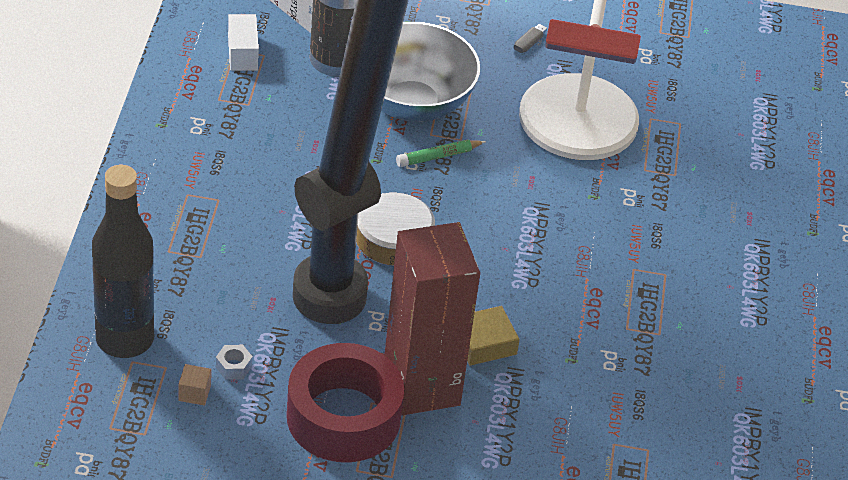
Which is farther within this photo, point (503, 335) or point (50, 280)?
point (50, 280)

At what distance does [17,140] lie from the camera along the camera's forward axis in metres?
3.282

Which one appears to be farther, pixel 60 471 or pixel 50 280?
pixel 50 280

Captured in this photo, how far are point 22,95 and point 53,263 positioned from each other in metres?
0.370

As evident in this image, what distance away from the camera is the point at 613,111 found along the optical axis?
2.464 metres

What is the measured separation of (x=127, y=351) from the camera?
2160 millimetres

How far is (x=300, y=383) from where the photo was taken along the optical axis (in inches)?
82.67

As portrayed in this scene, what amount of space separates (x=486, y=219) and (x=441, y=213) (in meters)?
0.050

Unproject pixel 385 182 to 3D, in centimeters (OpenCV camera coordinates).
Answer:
(-4.3, -6.4, 237.6)

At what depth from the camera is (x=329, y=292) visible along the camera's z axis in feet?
7.236

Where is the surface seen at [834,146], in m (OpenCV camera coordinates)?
(0.479, -0.109, 2.480)

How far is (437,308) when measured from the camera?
2.037m

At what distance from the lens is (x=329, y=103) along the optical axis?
96.82 inches

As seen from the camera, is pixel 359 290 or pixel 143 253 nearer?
pixel 143 253

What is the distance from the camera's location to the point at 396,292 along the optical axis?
2.088 m

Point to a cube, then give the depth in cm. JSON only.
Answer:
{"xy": [194, 384], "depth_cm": 211.5}

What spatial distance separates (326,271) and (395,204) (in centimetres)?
15.5

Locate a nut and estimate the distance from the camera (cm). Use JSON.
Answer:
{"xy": [234, 368], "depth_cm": 214.7}

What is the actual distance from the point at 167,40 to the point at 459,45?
347 mm
